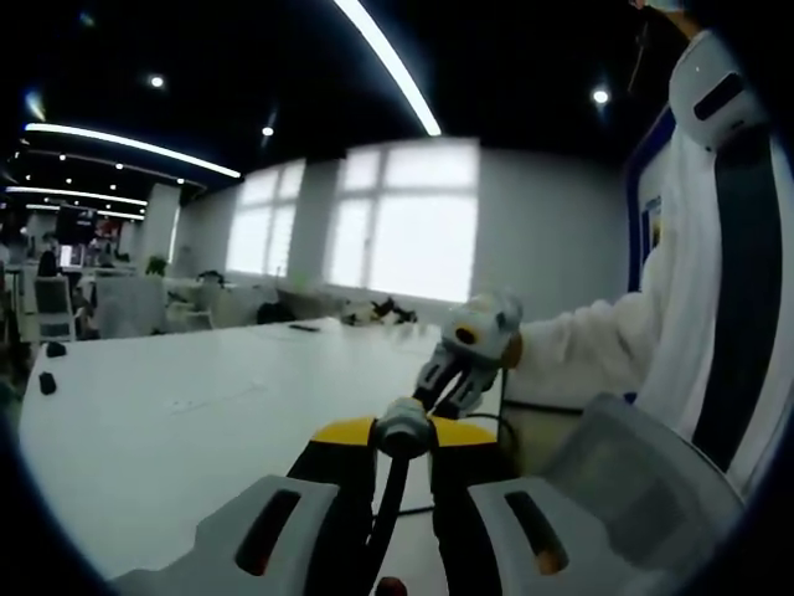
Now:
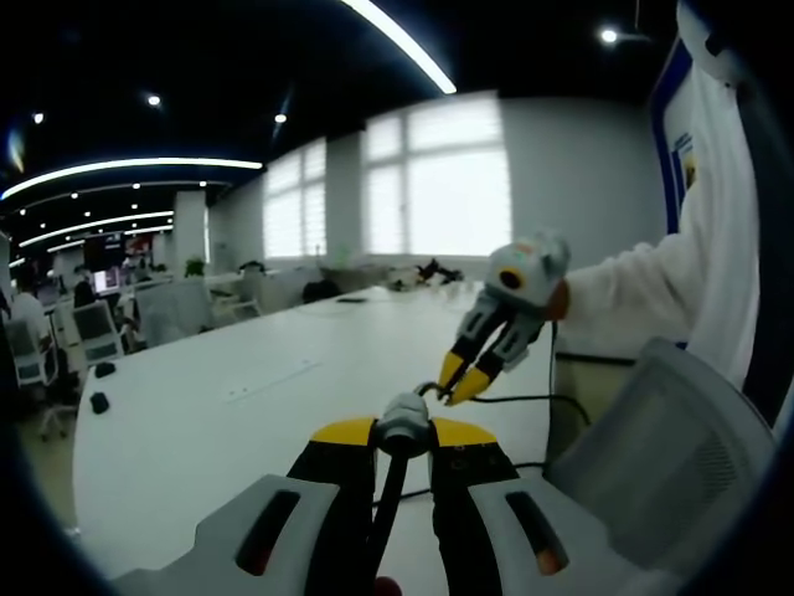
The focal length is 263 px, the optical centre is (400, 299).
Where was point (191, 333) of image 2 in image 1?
[144, 333]
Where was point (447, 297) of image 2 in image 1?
[399, 337]
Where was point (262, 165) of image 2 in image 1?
[240, 175]
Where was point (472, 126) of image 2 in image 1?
[448, 170]
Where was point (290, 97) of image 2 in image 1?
[277, 112]
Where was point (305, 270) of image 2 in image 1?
[263, 289]
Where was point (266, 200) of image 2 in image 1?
[237, 211]
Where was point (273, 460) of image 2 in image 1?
[216, 478]
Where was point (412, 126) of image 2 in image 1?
[391, 162]
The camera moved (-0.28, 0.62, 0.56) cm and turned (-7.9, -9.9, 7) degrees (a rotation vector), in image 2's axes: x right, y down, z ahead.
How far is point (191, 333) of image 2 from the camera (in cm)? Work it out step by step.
Same point in image 1: (144, 333)
Lens distortion: too large to triangulate
Depth ≈ 101.5 cm
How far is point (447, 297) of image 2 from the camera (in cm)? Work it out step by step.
Same point in image 1: (399, 337)
Lens distortion: small
With the camera's turn undone = (399, 337) rotated by (7.9, 9.9, -7) degrees = (447, 298)
Shift in y = 298 - 297 = 1 px, too small to triangulate
Depth ≈ 146.6 cm
